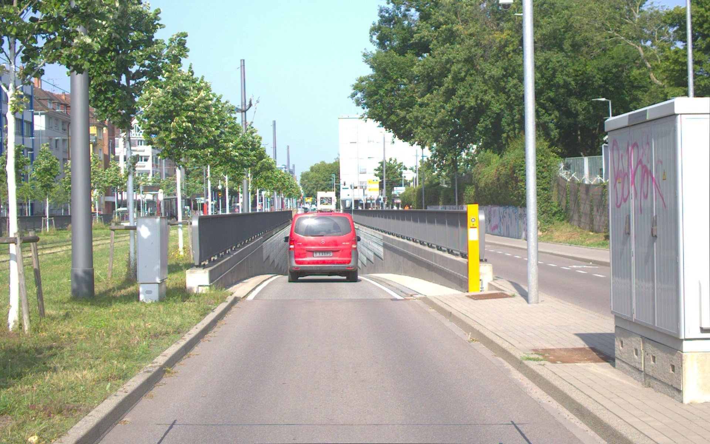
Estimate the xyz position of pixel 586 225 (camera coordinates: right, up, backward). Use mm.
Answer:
(10228, -359, -55476)

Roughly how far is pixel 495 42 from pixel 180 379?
230ft

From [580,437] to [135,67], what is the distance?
17.6 metres

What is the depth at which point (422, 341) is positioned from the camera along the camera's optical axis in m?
15.7

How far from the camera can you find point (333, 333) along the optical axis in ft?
54.5

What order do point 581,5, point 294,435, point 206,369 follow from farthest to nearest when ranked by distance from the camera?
point 581,5, point 206,369, point 294,435

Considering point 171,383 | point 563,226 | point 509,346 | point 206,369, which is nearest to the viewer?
point 171,383

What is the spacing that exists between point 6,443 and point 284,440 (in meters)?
1.83

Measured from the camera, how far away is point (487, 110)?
79611 mm

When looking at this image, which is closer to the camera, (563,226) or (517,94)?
(563,226)

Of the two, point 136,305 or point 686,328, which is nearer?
point 686,328

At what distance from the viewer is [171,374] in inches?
452

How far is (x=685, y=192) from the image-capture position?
8949 millimetres

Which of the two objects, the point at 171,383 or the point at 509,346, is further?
the point at 509,346

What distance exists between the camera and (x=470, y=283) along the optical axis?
999 inches

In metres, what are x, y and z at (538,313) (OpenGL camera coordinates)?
(2.62, -1.34, -17.88)

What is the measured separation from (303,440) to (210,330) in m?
7.17

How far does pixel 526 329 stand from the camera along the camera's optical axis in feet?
50.5

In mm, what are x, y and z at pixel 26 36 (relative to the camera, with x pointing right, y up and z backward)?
(-3818, 2099, -14832)

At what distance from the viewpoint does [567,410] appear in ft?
32.4

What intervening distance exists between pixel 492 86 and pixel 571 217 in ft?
68.0

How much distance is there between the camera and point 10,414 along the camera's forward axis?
8672mm

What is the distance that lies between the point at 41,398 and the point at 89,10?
6.96 metres
